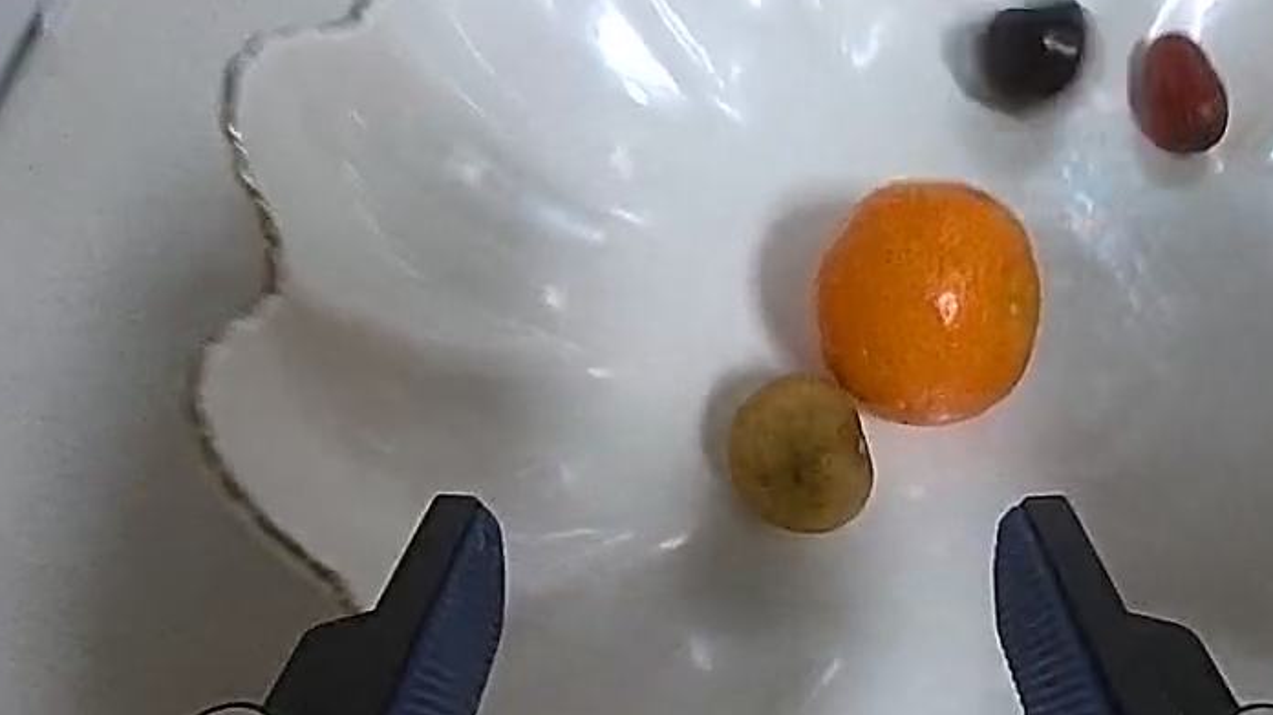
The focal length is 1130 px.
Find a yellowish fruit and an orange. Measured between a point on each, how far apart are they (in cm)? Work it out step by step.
Yellowish fruit: at (796, 439), depth: about 18.7 cm
Orange: at (928, 298), depth: about 18.7 cm
Offset across the image: about 3.2 cm
Depth offset = 18.7 - 18.7 = 0.0 cm
Total distance = sqrt(offset across the image^2 + depth offset^2) = sqrt(3.2^2 + 0.0^2) = 3.2 cm
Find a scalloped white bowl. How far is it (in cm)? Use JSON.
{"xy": [553, 191], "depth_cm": 22.4}
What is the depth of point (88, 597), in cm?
19.5
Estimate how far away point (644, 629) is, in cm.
17.9
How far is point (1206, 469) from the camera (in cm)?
21.5
